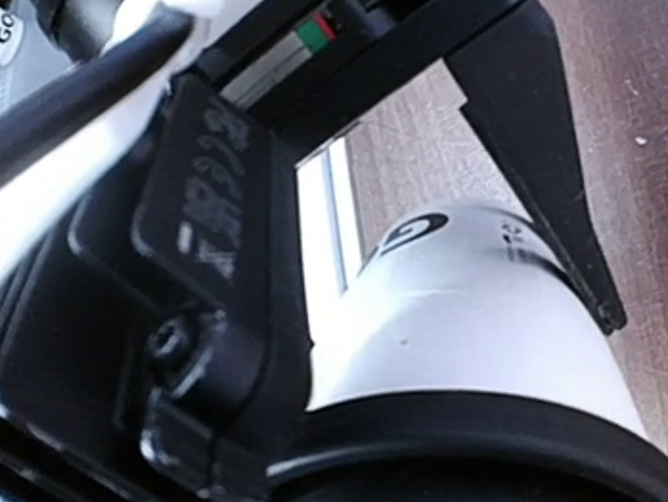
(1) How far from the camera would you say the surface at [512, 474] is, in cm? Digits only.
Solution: 7.6
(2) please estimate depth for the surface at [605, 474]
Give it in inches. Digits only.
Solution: 2.8
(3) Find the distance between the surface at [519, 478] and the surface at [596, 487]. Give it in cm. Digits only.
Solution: 1.1
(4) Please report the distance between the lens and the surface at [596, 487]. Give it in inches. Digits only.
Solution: 3.0
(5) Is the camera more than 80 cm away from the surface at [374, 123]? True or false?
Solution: False
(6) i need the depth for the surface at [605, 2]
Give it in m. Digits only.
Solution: 0.284
